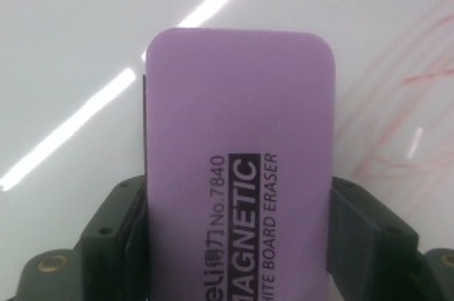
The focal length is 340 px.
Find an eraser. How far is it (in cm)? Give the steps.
Pixel: (240, 103)
Edges: (148, 197), (328, 197)
Span in the image = 328 - 148 = 180 px
Physical span: about 4.4 cm
Depth = focal length * physical span / span in the image = 340 * 4.4 / 180 = 8.3 cm
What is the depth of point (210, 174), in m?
0.08
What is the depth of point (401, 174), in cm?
12.2
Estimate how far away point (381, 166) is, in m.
0.12
